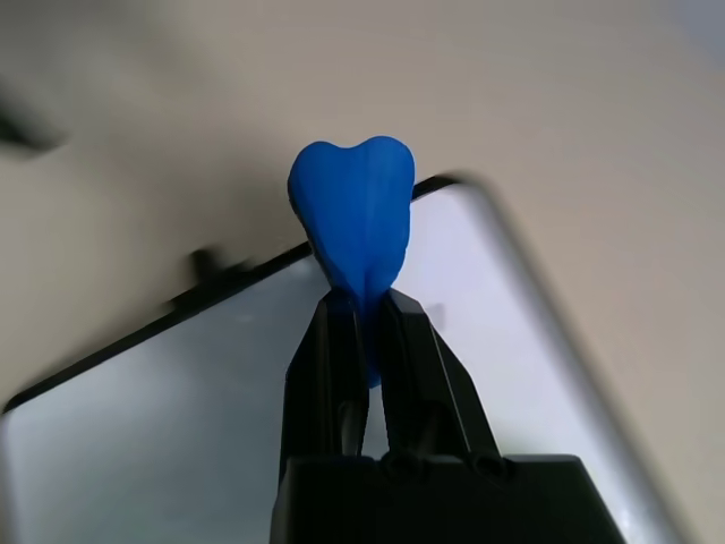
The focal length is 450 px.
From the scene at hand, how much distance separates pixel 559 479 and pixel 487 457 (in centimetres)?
1.1

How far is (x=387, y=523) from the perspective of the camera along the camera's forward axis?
0.199 ft

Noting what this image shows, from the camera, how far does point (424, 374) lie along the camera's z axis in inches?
3.93

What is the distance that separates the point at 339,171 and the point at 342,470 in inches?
3.53

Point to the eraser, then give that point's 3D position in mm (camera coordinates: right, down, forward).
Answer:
[351,221], at (-1, -15, 134)

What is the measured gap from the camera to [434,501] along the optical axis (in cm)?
6.4

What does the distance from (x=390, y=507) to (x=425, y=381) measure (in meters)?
0.04

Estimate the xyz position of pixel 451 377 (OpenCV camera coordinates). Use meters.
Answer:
(0.021, 0.024, 0.100)

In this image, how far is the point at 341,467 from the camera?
0.07 metres

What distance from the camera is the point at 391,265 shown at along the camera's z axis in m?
0.14

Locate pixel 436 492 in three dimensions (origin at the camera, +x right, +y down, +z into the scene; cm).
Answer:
(1.2, 3.3, 6.6)

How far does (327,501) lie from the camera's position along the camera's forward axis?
0.06 meters

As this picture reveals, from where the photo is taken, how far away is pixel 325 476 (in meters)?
0.07

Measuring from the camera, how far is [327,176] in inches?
5.27

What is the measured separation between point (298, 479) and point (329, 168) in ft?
0.30
